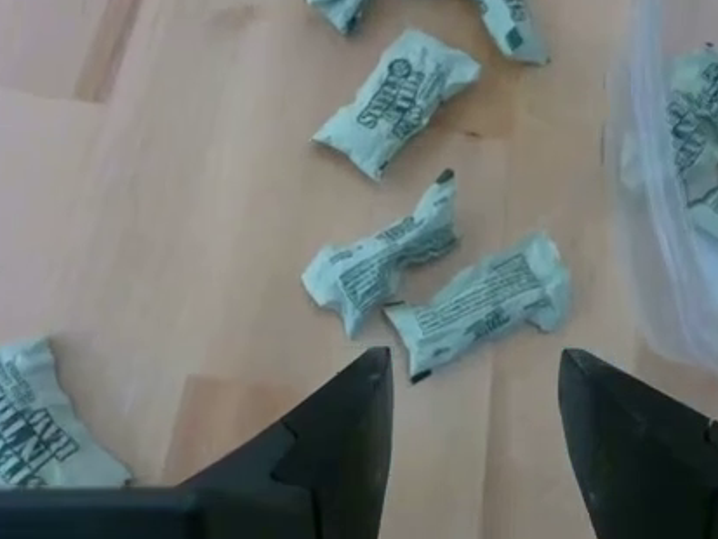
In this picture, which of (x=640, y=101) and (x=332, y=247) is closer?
(x=332, y=247)

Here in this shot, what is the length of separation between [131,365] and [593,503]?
127 mm

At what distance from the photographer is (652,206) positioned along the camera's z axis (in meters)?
0.175

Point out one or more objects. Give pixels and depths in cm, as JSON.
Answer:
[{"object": "tub", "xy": [644, 296], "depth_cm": 17.4}]

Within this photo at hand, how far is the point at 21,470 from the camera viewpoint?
146 millimetres

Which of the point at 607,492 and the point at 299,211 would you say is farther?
the point at 299,211

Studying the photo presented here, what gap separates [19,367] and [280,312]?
0.067m

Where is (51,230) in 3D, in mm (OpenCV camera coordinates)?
(-89, -11, 175)

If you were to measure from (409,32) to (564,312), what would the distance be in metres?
0.110

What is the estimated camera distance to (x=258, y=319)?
0.169 m

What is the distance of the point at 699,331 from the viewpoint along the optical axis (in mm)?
171

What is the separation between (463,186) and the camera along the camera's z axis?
184 mm

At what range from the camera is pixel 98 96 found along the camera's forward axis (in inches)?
7.43

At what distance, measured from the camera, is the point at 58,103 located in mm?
187

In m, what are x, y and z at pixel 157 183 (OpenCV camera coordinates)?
(-0.061, -0.026, 0.180)

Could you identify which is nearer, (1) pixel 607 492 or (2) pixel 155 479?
(1) pixel 607 492

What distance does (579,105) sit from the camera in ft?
0.641

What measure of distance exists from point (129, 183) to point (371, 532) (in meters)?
0.136
